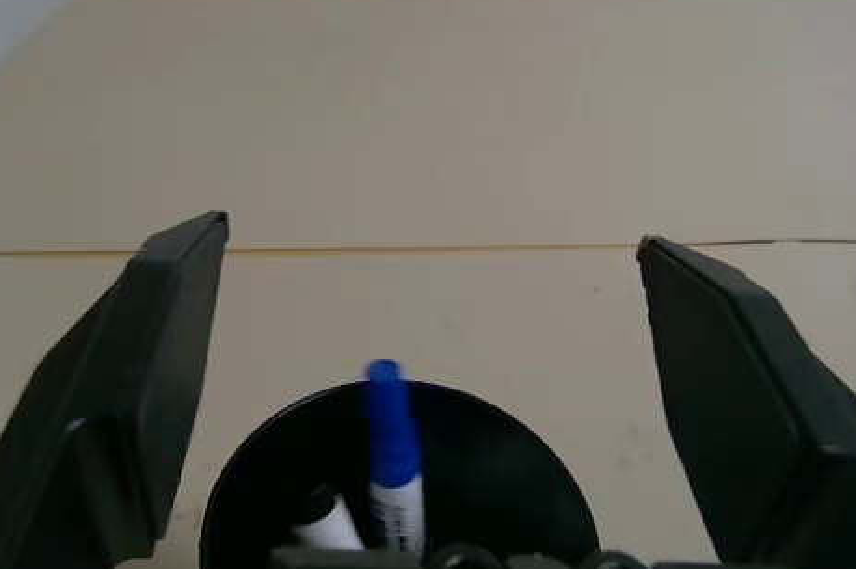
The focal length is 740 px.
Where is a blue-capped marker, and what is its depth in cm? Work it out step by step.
Position in the image: (397, 484)
Edge pixels: (372, 459), (420, 456)
Apparent span = √((420 - 372)² + (459 - 456)²) = 48 px
Actual span ≈ 1.2 cm
Distance = focal length × actual span / apparent span = 740 × 1.2 / 48 = 18.5 cm
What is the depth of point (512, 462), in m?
0.188
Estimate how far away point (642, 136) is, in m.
0.508
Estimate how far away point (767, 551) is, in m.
0.085
